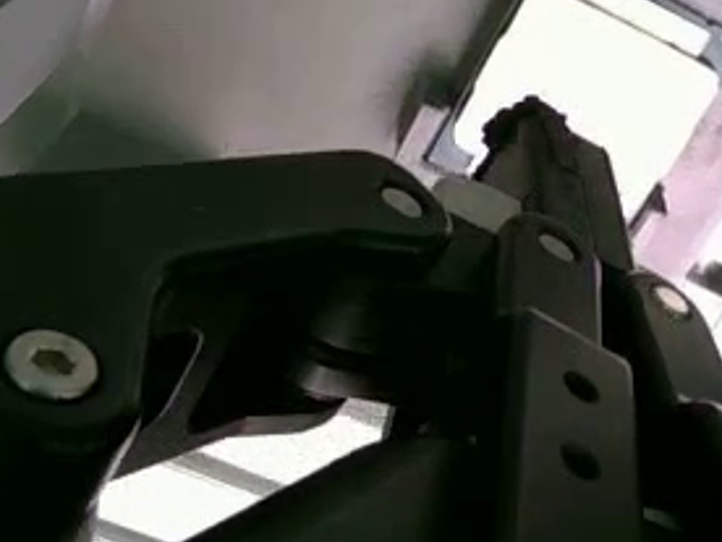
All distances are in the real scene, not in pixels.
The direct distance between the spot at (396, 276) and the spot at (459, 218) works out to 2.2 cm.
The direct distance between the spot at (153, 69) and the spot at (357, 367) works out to 13.2 cm.
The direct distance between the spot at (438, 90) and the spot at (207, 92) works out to 5.0 cm.
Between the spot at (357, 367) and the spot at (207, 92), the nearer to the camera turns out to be the spot at (357, 367).
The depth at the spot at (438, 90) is 22.2 cm.
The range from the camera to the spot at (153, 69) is 22.7 cm.
